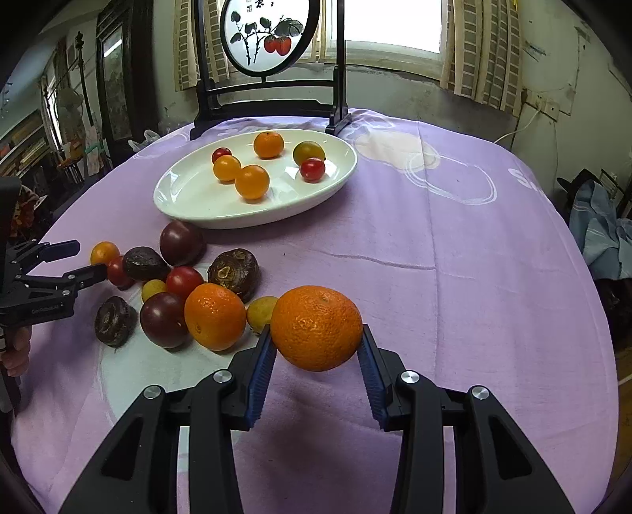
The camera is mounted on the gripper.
How far is it from the white oval plate at <189, 206> over to the purple cloth at <454, 245>? Answer in a sentence.
Between the white oval plate at <189, 206> and the purple cloth at <454, 245>, the distance is 29.4 centimetres.

Give the 3D distance separating the mandarin at <316, 328> and the spot at <214, 381>. Answer in a sentence.
Measured in 3D, the distance from the mandarin at <316, 328> to the spot at <214, 381> is 4.8 centimetres.

Work out how far the white oval plate at <189, 206> is from the camera's viewpoint. Answer in a sentence.
The white oval plate at <189, 206> appears at a camera distance of 25.5 centimetres.

Identify whichever of the mandarin at <316, 328> and the purple cloth at <454, 245> lies farther from the camera. Answer in a sentence.
In this photo, of the mandarin at <316, 328> and the purple cloth at <454, 245>, the more distant one is the purple cloth.

